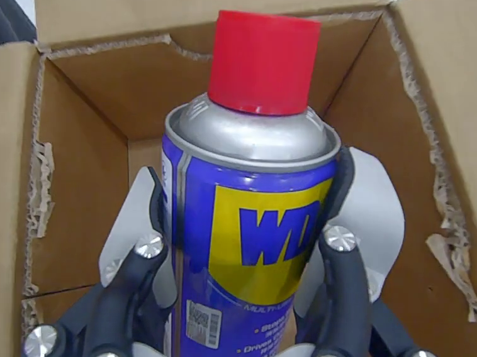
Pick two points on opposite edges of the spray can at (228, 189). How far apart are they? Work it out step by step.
True span ~ 5.4 cm
Endpoints: (163, 183), (323, 199)
Span in the image = sqrt((323 - 163)**2 + (199 - 183)**2) = 161 px
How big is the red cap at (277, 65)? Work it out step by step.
True span ~ 3.1 cm
Endpoints: (213, 58), (312, 70)
Span in the image = sqrt((312 - 213)**2 + (70 - 58)**2) = 100 px
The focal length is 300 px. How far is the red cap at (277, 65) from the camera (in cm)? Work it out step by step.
Distance = focal length * true span / span in the image = 300 * 3.1 / 100 = 9.3 cm
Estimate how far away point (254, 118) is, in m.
0.09
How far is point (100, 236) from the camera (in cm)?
23.9
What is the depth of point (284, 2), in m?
0.19
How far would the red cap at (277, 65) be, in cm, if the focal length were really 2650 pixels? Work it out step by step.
Distance = focal length * true span / span in the image = 2650 * 3.1 / 100 = 82.2 cm
